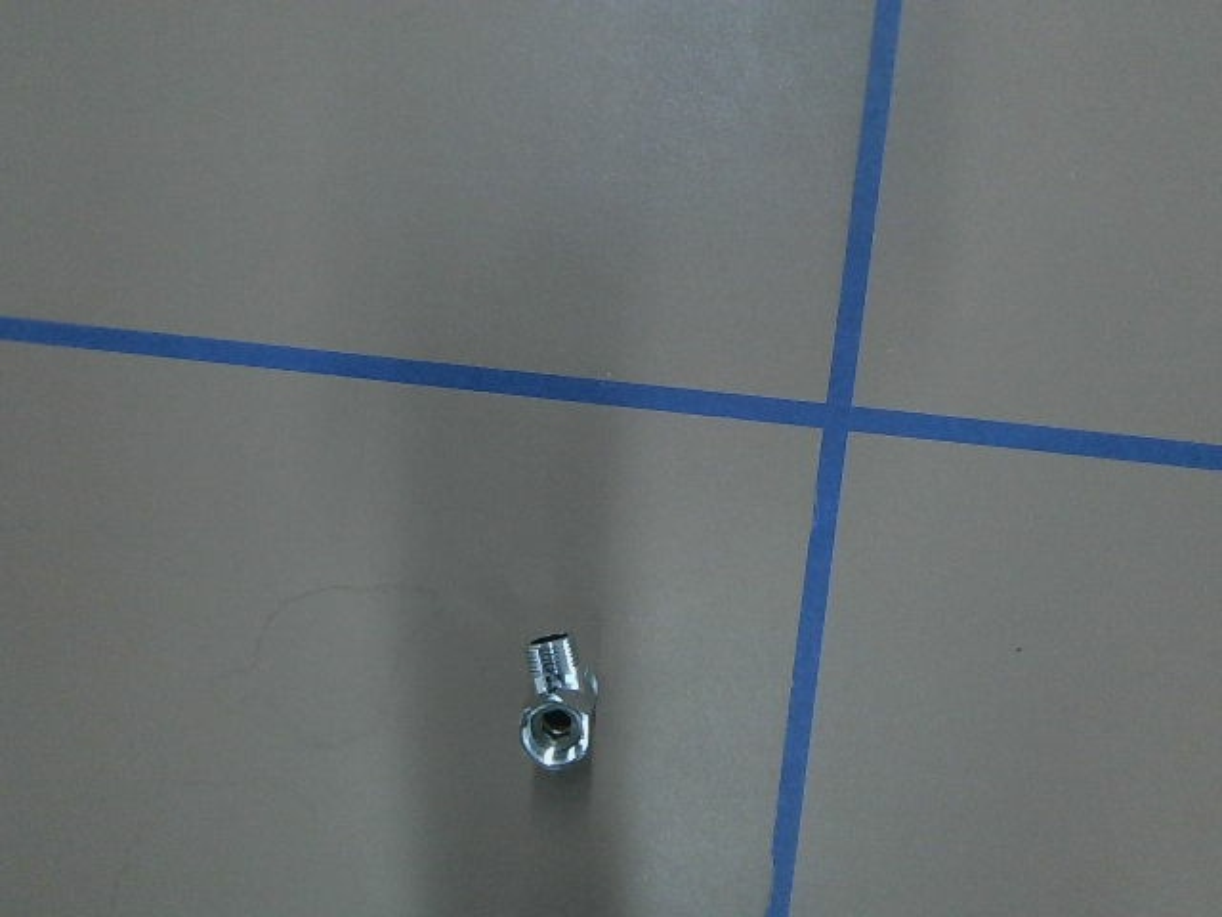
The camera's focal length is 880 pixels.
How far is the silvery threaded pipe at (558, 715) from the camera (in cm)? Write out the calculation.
True size ≈ 4.8 cm
Edges: (554, 769), (565, 633)
Size in pixels = √((565 − 554)² + (769 − 633)²) = 136 px
Depth = focal length × true size / size in pixels = 880 × 4.8 / 136 = 31.1 cm
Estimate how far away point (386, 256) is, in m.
0.366
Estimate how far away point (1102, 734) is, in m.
0.349
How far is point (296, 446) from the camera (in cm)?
37.2
